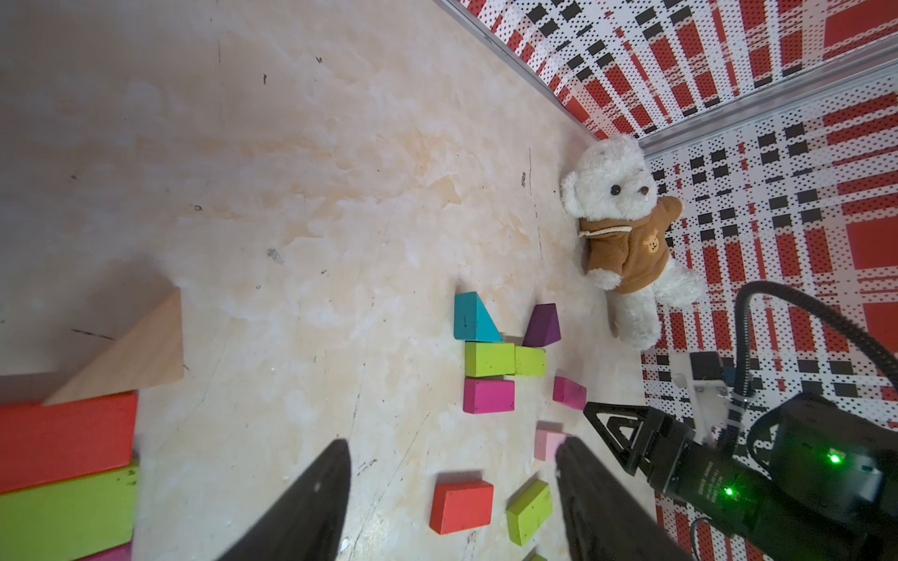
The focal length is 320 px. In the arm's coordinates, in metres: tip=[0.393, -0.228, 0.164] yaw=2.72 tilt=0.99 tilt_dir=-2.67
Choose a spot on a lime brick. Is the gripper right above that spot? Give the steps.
Lime brick: pixel (488, 357)
Going straight down, the gripper lands at: (291, 407)
Error right in the image ≈ 0.169 m
Error up in the image ≈ 0.029 m
Image right, in the arm's axes = (cos(yaw), sin(yaw)) = (cos(2.72), sin(2.72)) = (-0.912, 0.409)
Image up, in the arm's axes = (-sin(yaw), cos(yaw)) = (-0.409, -0.912)
Move = error right * image right + error up * image up = 0.169 * (-0.912, 0.409) + 0.029 * (-0.409, -0.912) = (-0.166, 0.043) m
New position = tip + move = (0.393, -0.228) + (-0.166, 0.043) = (0.227, -0.185) m
Distance to move = sqrt((-0.166)^2 + 0.043^2) = 0.171 m
Lined up (within 0.02 m)? 0.171 >= 0.02, so no
